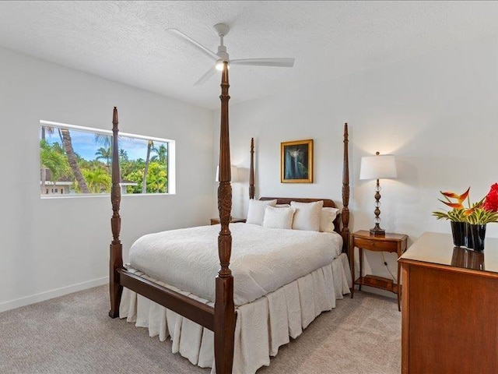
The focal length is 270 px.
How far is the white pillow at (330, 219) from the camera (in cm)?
349.5
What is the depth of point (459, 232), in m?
1.885
